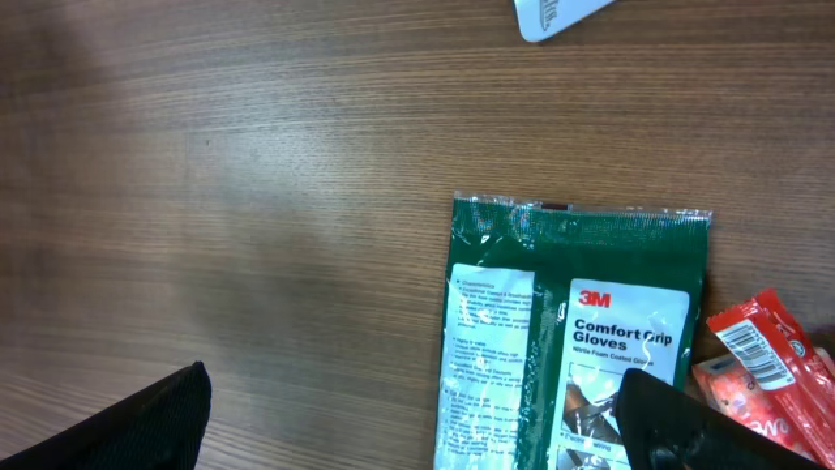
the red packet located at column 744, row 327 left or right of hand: right
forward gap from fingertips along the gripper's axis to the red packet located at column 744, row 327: 0.095 metres
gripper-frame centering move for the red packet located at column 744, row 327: 0.159 metres to the right / 0.054 metres down
